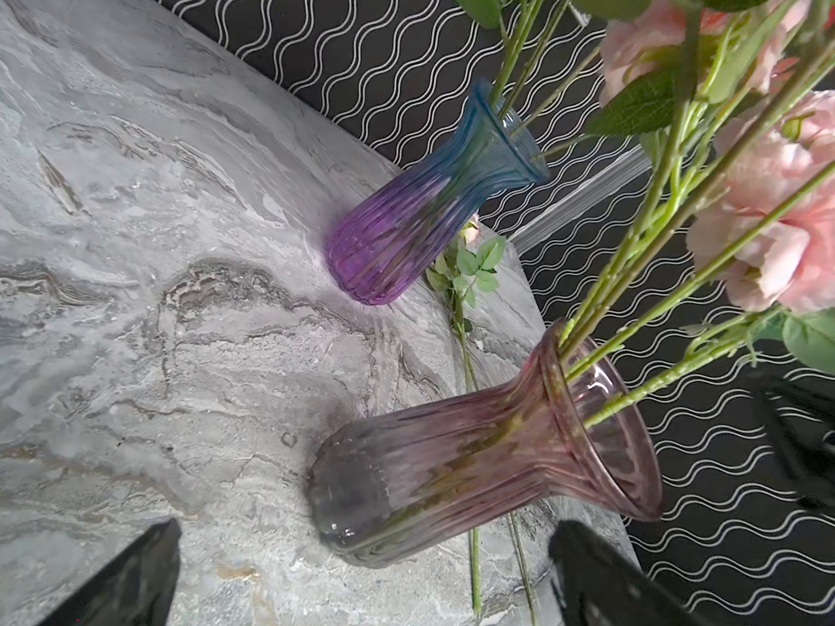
Input: What's the planar correction from the current tool axis to the pale pink bloom at pixel <830, 239>?
(A) 7 inches to the right, then 2 inches up
(B) 7 inches to the right, then 2 inches down
(C) 7 inches to the left, then 2 inches up
(D) 7 inches to the left, then 2 inches down
Output: A
Input: Checking alignment with the purple vase at pixel <423, 471>: does the arm go left or right?
(A) right
(B) left
Output: A
Input: What is the depth gap between the gripper fingertips and the purple vase at pixel <423, 471>, along the approach direction only?
(A) 4 inches
(B) 2 inches
Output: A
Input: please estimate depth for the pale pink bloom at pixel <830, 239>
(A) 6 inches
(B) 4 inches
Output: A
